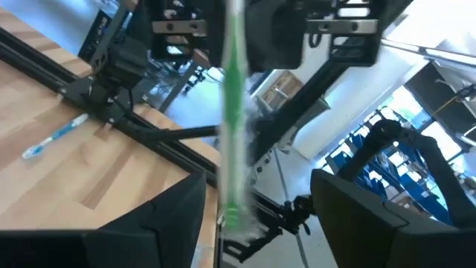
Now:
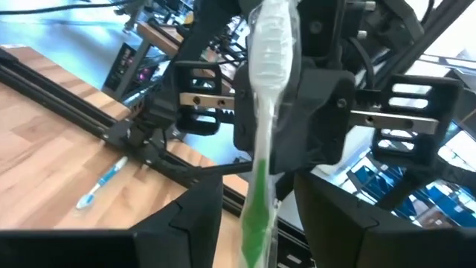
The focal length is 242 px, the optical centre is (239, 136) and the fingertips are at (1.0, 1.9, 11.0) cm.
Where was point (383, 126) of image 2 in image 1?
[335, 32]
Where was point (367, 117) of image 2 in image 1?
[322, 25]
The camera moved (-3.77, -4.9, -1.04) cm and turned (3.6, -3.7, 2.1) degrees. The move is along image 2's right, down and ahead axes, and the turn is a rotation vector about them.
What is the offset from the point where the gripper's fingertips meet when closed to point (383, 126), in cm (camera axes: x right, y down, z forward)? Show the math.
Same point in image 1: (335, 32)
Lens distortion: small
Without the rotation = (335, 32) rotated by (-3.6, 3.7, -2.1) degrees = (347, 43)
Parallax in y = 43 − 126 = -83 px
Pixels from centre = 43 − 136 = -93 px
Depth = (focal length × move down − pixels from centre × move ahead) ÷ parallax = (242 × (-4.9) − (-93) × (-1.04)) ÷ (-83) = (-1185.8 − 96.72) ÷ (-83) = -1282.52 ÷ (-83) = 15.5 cm
Right of the camera = (x − centre x) × depth ÷ focal length = (383 − 239) × 15.5 ÷ 242 = 9.2 cm
Down from the camera = (y − centre y) × depth ÷ focal length = (126 − 136) × 15.5 ÷ 242 = -0.6 cm
From the fingertips = (right, down, depth) − fingertips = (9.2, -0.6, 15.5) − (1.0, 1.9, 11.0) = (8.2, -2.5, 4.5) cm
Between the fingers? no
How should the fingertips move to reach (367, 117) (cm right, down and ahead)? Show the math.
Same point in image 1: (322, 25)
Lens distortion: small
Without the rotation = (322, 25) rotated by (-3.6, 3.7, -2.1) degrees = (333, 37)
Parallax in y = 37 − 117 = -80 px
Pixels from centre = 37 − 136 = -99 px
Depth = (focal length × move down − pixels from centre × move ahead) ÷ parallax = (242 × (-4.9) − (-99) × (-1.04)) ÷ (-80) = (-1185.8 − 102.96) ÷ (-80) = -1288.76 ÷ (-80) = 16.1 cm
Right of the camera = (x − centre x) × depth ÷ focal length = (367 − 239) × 16.1 ÷ 242 = 8.5 cm
Down from the camera = (y − centre y) × depth ÷ focal length = (117 − 136) × 16.1 ÷ 242 = -1.3 cm
From the fingertips = (right, down, depth) − fingertips = (8.5, -1.3, 16.1) − (1.0, 1.9, 11.0) = (7.5, -3.2, 5.1) cm
Between the fingers? no
